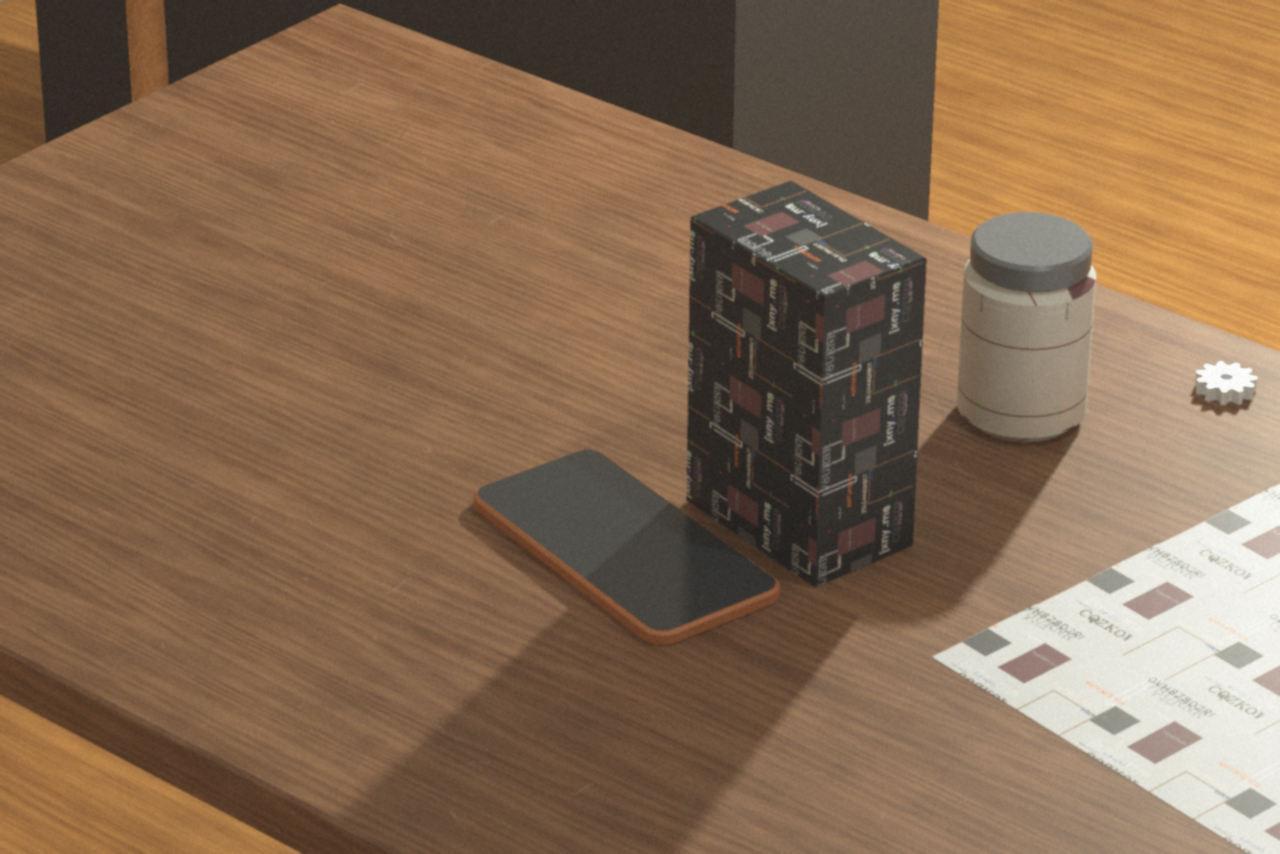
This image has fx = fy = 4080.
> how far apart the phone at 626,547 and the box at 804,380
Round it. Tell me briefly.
Close to 13 cm.
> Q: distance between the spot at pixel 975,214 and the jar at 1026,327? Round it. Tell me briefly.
Looks like 156 cm.
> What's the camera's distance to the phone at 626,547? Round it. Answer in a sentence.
It's roughly 197 cm from the lens.
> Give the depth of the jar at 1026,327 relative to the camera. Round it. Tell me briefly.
Roughly 203 cm.
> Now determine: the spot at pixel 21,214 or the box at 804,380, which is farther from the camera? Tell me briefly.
The spot at pixel 21,214, by depth.
